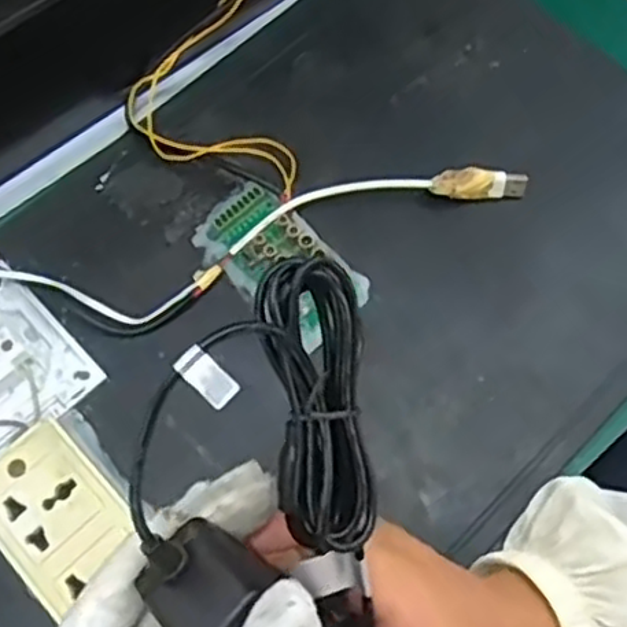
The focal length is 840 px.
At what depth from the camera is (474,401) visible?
41.7 cm

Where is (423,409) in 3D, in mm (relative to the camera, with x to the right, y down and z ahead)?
(55, 47, 417)

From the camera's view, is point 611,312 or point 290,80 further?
point 290,80

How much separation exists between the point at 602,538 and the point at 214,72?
1.081 ft

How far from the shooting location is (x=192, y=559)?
25.0cm

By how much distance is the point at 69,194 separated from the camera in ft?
1.511

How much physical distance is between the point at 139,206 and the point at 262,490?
23.5cm

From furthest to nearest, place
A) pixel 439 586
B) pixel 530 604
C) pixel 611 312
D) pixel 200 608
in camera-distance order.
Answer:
pixel 611 312
pixel 530 604
pixel 439 586
pixel 200 608

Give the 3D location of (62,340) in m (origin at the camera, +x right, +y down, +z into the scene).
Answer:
(-0.126, 0.013, 0.427)

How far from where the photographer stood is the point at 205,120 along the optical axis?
0.494 metres

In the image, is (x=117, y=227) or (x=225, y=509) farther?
(x=117, y=227)

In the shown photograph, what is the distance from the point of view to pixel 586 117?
47.3cm

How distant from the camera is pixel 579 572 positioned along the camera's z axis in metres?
0.343

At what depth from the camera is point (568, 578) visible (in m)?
0.345

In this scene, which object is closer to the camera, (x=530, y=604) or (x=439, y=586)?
(x=439, y=586)

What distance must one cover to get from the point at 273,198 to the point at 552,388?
175 millimetres

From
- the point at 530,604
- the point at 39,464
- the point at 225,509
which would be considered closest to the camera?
the point at 225,509

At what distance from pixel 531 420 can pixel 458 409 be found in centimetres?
3.6

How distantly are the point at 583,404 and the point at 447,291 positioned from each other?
0.089 metres

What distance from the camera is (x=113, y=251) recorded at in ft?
1.465

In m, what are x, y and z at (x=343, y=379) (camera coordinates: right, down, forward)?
(0.009, 0.020, 0.253)

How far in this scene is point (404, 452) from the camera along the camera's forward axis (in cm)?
41.0

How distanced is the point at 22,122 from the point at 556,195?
1.123 ft
